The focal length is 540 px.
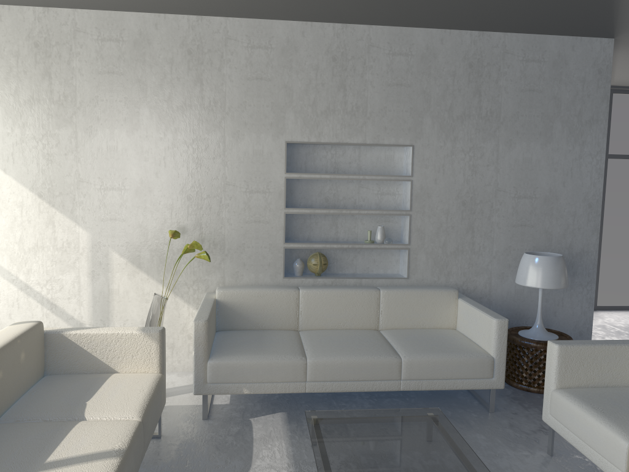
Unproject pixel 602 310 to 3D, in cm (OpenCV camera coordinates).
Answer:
(330, 85, 623)

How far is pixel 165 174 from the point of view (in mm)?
3797

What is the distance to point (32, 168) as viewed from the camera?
12.1ft

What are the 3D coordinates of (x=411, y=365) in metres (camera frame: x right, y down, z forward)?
(0.58, 0.77, 3.24)

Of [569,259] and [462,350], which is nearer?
[462,350]

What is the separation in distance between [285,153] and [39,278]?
1.92 m

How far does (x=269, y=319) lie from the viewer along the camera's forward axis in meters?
3.73

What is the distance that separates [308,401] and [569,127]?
276 cm

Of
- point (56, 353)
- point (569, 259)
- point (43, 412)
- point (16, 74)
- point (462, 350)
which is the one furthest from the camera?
point (569, 259)

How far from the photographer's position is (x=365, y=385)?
127 inches

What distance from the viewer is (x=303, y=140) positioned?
3.88 metres

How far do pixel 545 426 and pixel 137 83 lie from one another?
338 cm

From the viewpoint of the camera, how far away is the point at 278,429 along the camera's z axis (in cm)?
307

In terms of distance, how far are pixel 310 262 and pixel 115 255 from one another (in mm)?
1388

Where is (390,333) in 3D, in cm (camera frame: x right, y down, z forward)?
(52, 66, 372)

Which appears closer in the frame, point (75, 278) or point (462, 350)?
point (462, 350)

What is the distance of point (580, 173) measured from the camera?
13.5 ft

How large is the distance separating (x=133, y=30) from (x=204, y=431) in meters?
2.63

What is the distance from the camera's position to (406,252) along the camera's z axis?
4088 millimetres

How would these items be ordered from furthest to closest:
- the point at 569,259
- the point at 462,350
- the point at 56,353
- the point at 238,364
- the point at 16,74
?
the point at 569,259 > the point at 16,74 > the point at 462,350 > the point at 238,364 > the point at 56,353

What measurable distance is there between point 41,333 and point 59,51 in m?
1.96

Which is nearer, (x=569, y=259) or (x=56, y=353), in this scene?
(x=56, y=353)

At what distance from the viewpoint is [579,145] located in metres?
4.10
